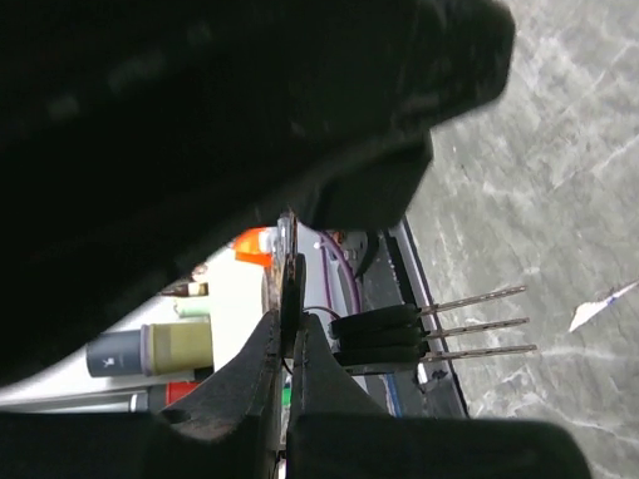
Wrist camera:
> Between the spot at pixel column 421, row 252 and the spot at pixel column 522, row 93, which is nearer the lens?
The spot at pixel column 522, row 93.
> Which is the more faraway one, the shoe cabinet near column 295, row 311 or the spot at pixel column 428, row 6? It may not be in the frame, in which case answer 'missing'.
missing
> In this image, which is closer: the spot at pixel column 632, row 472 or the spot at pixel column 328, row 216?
The spot at pixel column 328, row 216.
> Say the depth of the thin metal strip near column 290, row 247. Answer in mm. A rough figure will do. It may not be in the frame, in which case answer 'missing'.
Approx. 133 millimeters.
